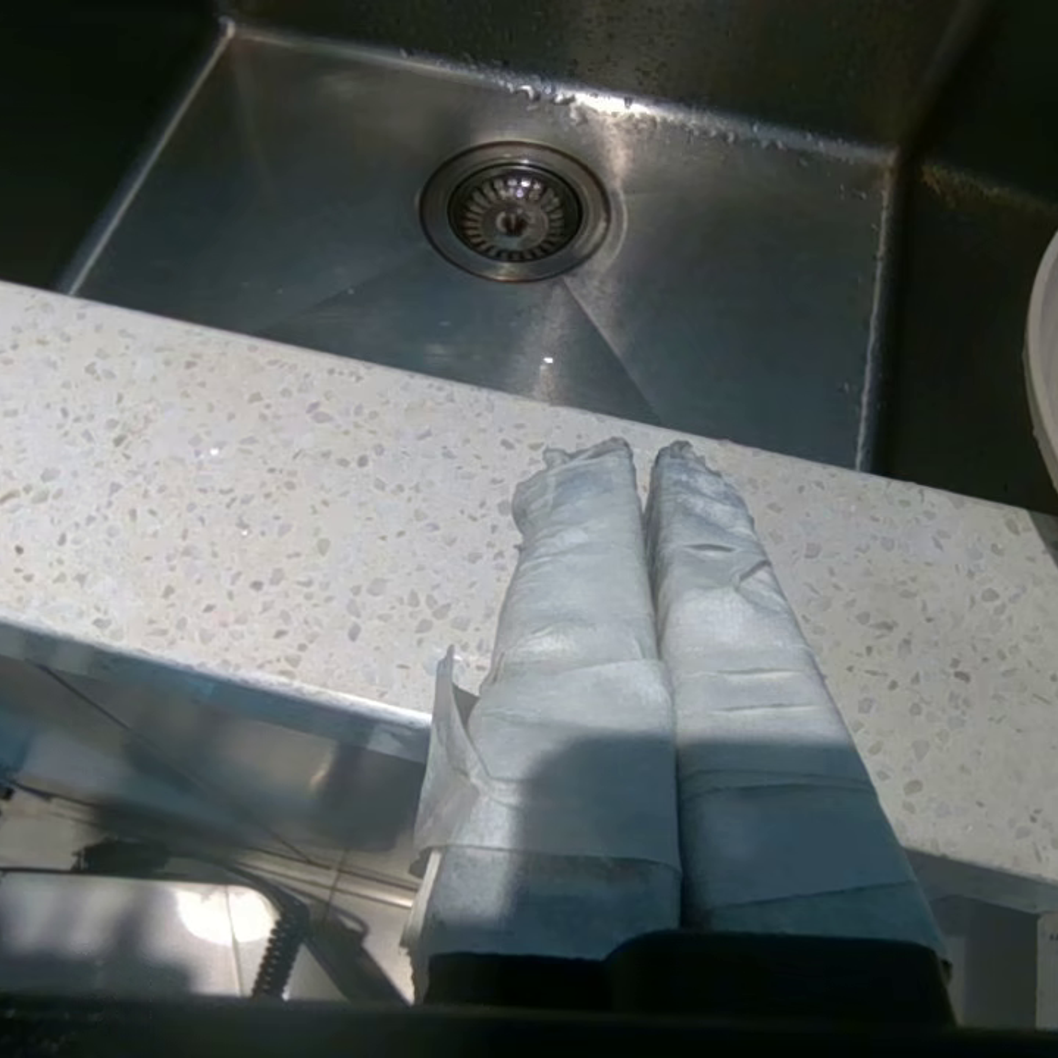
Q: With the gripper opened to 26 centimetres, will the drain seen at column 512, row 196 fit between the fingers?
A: Yep
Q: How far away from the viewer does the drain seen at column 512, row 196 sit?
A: Approx. 612 millimetres
